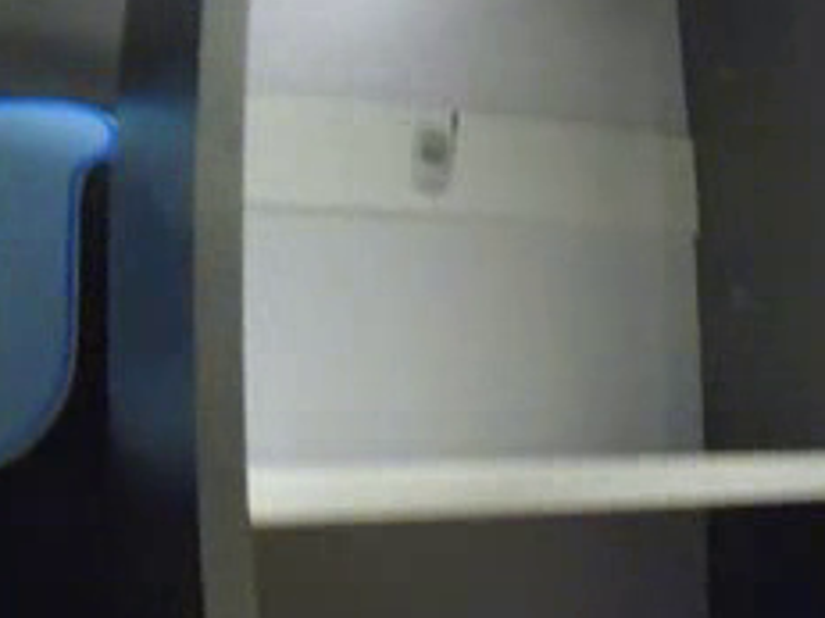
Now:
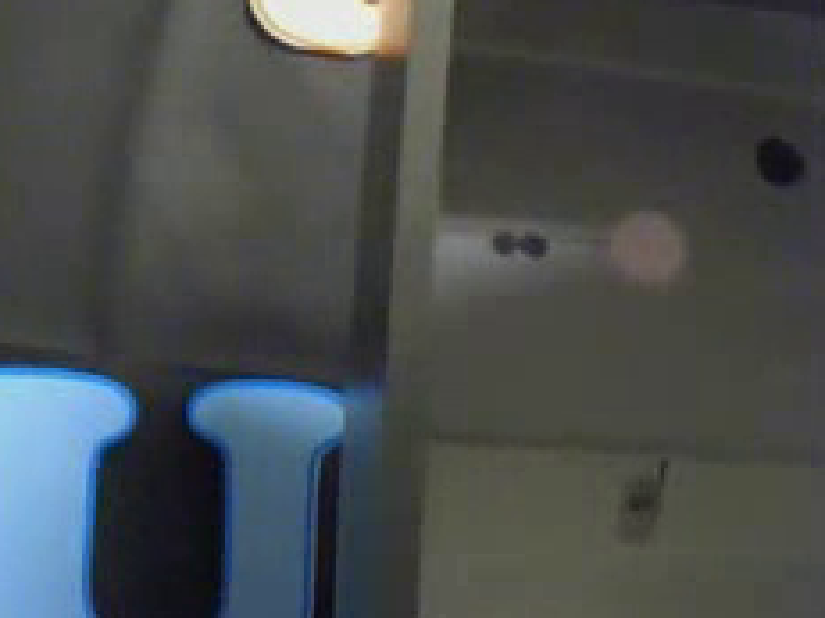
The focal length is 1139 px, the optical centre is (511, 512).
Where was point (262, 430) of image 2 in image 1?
[22, 147]
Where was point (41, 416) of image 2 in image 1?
out of view
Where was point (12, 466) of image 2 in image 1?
out of view
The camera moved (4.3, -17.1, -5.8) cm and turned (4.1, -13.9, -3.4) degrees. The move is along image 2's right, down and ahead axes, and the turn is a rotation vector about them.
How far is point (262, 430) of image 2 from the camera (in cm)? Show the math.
Same point in image 1: (22, 147)
Lens distortion: too large to triangulate
Depth ≈ 83.1 cm
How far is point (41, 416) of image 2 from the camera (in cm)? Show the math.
Same point in image 1: out of view, so can't triangulate
Depth ≈ 79.2 cm
